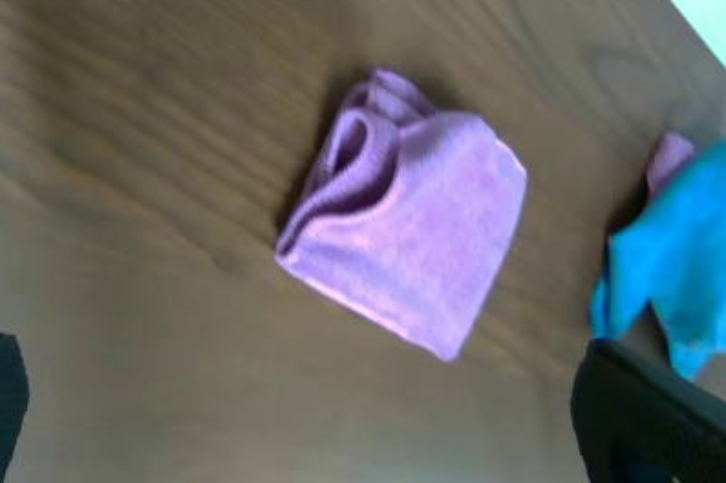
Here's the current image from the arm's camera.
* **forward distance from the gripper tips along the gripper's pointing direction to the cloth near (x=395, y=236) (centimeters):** 19
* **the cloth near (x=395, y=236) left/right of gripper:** right
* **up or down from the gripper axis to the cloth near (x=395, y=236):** down
